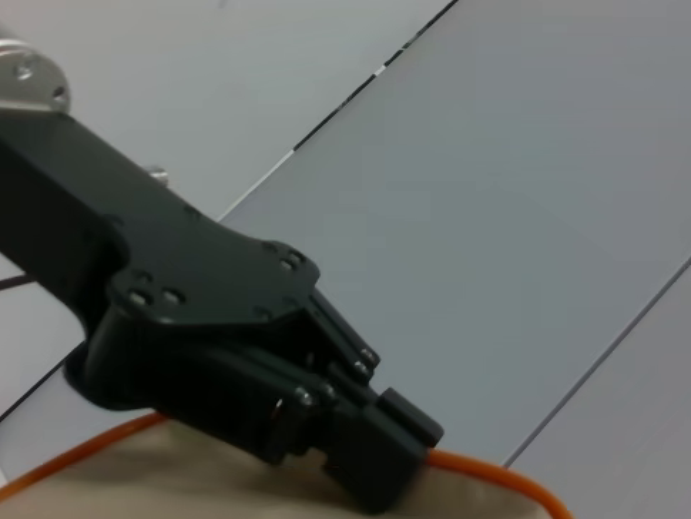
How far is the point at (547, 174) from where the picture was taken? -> 28.0 in.
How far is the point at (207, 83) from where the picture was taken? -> 30.8 in.
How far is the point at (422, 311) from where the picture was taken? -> 26.3 in.
